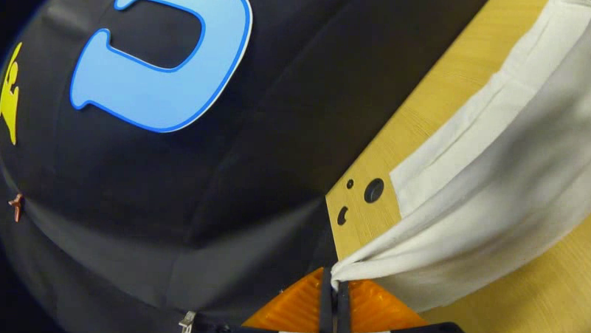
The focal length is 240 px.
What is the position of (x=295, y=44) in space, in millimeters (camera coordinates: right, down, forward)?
(-8, -209, 316)

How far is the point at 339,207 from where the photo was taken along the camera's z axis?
0.54 m

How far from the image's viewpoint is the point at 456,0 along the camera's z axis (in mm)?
275

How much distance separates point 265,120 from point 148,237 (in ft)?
1.39

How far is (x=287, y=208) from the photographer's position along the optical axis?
0.56m

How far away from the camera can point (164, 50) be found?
0.27 meters

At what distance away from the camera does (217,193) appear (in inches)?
18.20

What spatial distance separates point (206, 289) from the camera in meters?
0.48

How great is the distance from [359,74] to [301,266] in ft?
1.74

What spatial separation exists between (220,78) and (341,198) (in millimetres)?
395

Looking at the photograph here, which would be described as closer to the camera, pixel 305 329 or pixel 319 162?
pixel 305 329

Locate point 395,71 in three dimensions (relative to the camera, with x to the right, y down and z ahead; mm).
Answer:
(183, -206, 385)

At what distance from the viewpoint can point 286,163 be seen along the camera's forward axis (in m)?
0.47

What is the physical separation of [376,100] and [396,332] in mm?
444

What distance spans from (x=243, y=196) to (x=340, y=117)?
0.877ft

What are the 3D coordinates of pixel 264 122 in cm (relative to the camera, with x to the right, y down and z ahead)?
(-5.4, -8.3, 39.5)

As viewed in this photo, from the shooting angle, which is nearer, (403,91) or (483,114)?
(483,114)

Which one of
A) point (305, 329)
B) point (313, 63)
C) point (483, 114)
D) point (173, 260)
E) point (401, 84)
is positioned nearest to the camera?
point (305, 329)

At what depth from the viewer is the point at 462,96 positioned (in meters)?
0.33

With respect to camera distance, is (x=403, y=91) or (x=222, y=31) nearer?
(x=222, y=31)

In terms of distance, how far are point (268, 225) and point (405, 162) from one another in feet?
1.17

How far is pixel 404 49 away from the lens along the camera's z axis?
0.35 m

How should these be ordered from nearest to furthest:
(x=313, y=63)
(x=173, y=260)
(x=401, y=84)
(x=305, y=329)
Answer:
(x=305, y=329) < (x=313, y=63) < (x=401, y=84) < (x=173, y=260)
